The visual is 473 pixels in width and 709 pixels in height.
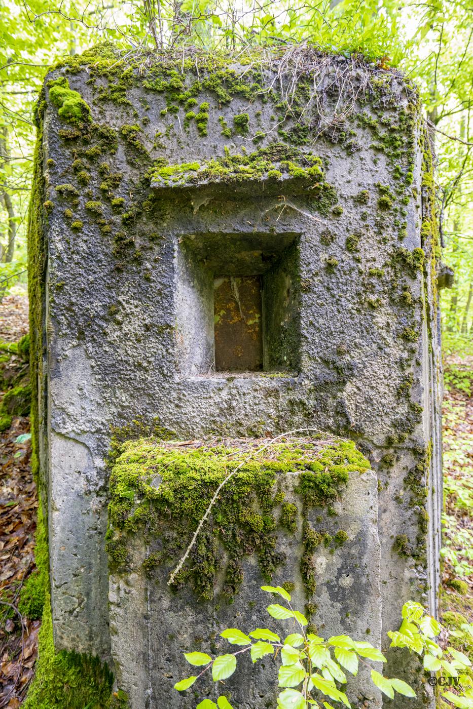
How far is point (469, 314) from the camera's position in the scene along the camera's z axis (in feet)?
35.3

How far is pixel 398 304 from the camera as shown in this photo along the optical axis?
7.13ft

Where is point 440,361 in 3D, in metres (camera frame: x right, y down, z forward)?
(1.74, 0.06, 2.85)

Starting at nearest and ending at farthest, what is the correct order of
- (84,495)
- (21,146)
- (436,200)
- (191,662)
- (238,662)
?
(191,662) < (238,662) < (84,495) < (436,200) < (21,146)

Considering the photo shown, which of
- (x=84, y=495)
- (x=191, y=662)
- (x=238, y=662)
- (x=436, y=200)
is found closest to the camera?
(x=191, y=662)

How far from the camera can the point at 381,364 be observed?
84.7 inches

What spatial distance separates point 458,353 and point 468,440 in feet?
14.0

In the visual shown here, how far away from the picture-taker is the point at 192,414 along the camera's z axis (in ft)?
6.95

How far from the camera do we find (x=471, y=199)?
548 cm

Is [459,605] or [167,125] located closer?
[167,125]

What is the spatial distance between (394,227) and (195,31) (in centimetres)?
186

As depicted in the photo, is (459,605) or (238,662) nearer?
(238,662)

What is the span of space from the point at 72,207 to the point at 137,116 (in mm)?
712

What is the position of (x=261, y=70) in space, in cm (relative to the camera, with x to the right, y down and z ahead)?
(16, -181, 213)

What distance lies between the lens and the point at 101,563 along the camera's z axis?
2059 mm

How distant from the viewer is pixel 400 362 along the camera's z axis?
216 cm

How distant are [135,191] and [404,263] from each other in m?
1.79

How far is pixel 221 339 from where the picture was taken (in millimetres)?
2725

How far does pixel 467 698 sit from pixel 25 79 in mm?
5500

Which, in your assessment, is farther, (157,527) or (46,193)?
(46,193)

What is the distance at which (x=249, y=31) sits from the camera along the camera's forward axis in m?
2.31

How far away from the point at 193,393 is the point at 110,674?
176 centimetres

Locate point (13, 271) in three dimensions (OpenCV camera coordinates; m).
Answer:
(-3.26, -1.21, 4.89)
